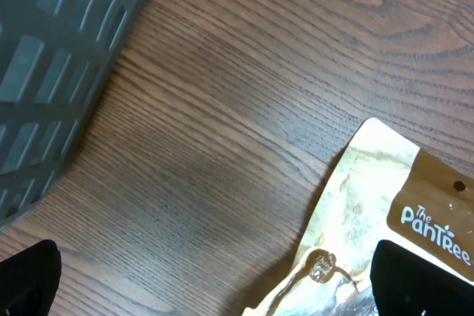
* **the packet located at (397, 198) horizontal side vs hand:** right
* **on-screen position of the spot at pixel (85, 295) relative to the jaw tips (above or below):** below
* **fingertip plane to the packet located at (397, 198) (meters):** 0.096
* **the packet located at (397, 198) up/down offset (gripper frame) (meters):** 0.044 down
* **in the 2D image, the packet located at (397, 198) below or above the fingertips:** above
